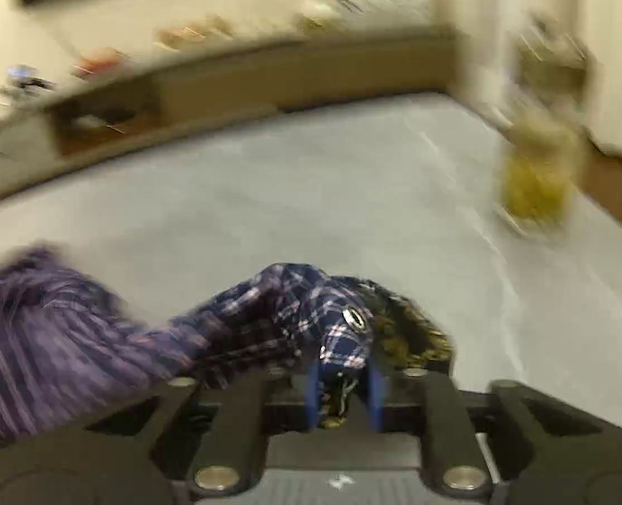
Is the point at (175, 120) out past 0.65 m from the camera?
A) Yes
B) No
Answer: A
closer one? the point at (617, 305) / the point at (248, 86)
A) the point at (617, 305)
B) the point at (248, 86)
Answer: A
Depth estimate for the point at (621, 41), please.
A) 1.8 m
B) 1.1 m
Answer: B
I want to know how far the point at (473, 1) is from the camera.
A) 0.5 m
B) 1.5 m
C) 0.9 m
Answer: B
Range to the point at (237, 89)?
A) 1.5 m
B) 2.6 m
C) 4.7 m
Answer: A
